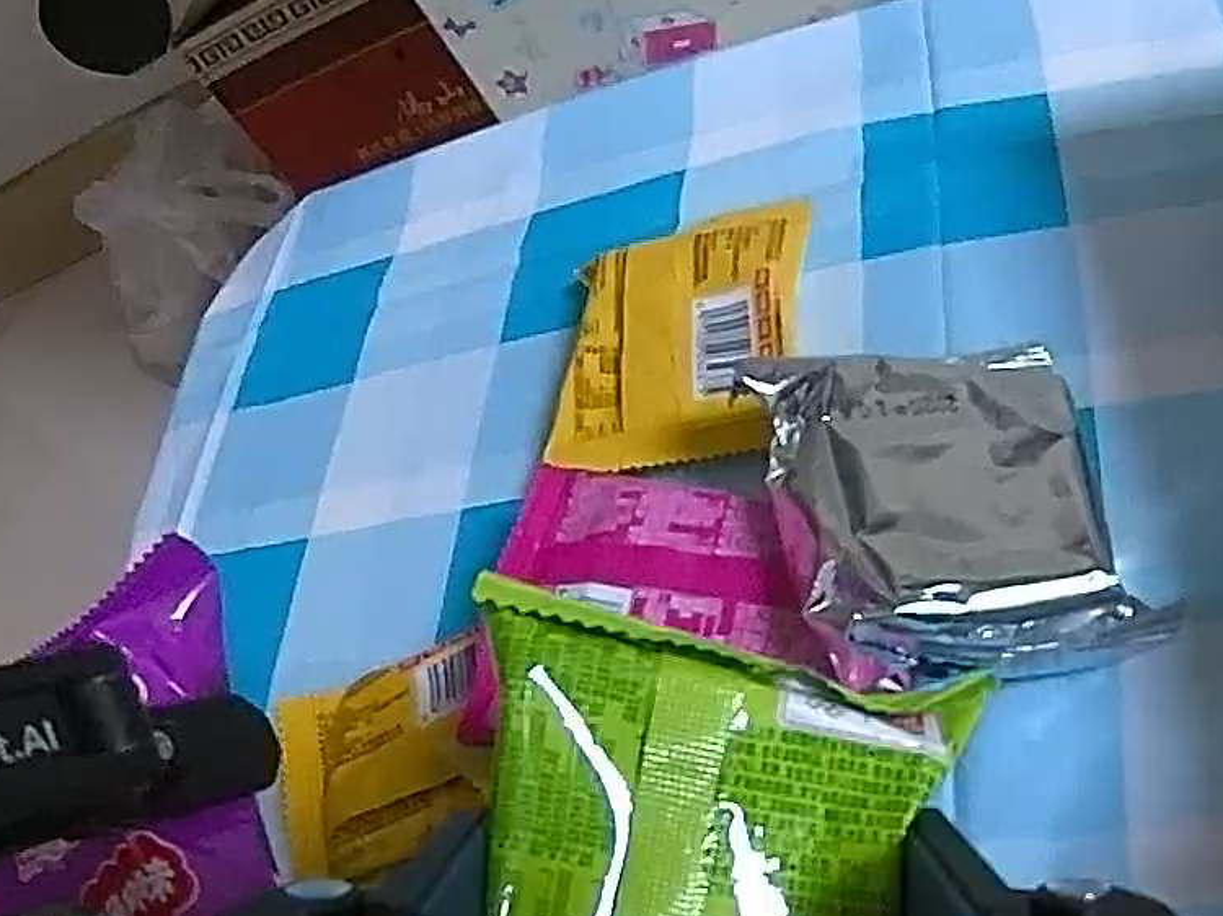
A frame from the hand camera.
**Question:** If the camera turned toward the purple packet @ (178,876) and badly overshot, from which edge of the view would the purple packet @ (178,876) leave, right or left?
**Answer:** Right

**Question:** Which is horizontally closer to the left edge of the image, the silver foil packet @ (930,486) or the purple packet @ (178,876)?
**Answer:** The purple packet

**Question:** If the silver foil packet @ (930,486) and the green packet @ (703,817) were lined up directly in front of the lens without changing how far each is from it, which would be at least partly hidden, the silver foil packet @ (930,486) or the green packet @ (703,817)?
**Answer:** The silver foil packet

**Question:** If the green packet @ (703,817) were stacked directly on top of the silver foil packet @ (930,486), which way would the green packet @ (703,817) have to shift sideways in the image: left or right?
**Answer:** Right

